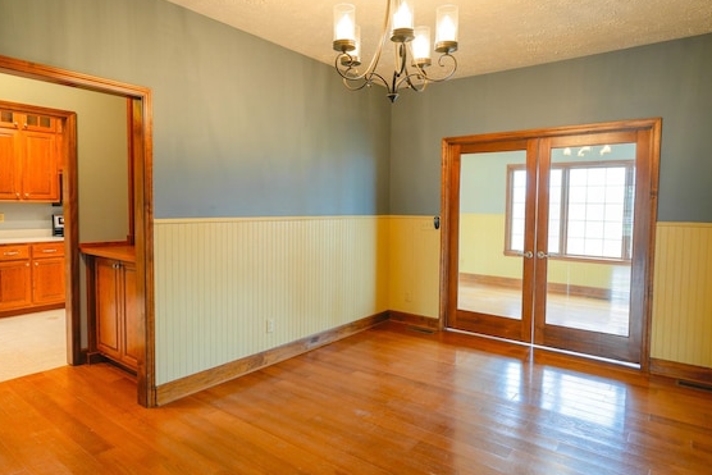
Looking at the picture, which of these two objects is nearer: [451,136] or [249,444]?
[249,444]

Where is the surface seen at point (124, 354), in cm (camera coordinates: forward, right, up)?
(345, -184, -92)

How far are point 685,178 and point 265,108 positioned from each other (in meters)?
3.48

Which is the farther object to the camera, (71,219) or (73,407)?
(71,219)

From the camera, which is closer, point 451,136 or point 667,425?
point 667,425

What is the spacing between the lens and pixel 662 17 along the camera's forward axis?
3063mm

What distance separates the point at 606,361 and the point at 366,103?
11.3 ft

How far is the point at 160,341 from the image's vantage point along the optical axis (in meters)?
3.00

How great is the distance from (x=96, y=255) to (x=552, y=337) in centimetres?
420

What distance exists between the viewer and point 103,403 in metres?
3.01

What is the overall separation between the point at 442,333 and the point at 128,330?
10.1ft

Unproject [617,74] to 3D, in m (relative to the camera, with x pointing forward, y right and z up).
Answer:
(3.75, 2.27, 1.41)

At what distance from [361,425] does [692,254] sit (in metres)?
2.97

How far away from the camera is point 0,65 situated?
2.22 m

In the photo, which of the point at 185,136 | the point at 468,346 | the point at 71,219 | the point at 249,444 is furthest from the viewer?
the point at 468,346

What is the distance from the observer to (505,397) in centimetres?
320

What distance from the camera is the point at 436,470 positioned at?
2.32 metres

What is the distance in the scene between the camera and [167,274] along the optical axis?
301 centimetres

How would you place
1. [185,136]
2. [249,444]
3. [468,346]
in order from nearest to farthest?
[249,444], [185,136], [468,346]

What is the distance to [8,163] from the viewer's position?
525 centimetres

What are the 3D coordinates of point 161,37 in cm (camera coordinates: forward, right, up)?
(289, -131, 135)

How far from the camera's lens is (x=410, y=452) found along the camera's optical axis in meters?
2.48

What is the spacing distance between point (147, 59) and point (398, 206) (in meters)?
3.10
